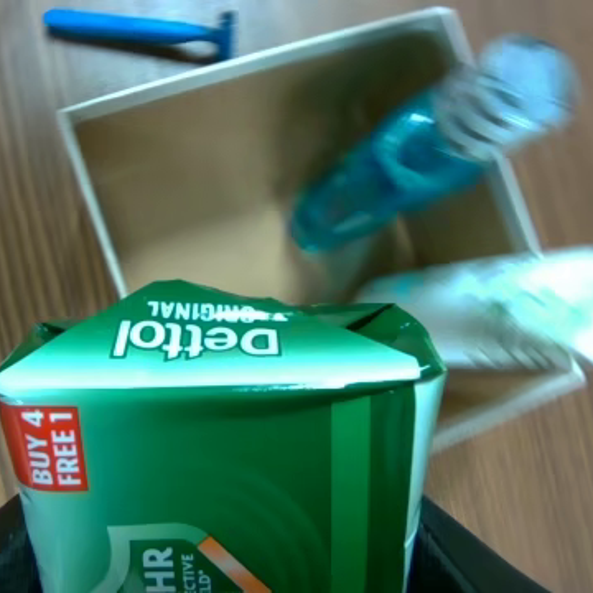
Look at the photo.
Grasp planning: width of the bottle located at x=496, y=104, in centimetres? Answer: 4.0 cm.
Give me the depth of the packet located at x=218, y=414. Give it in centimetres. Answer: 5.7 cm.
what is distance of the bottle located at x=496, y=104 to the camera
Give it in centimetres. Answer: 16.8 cm.
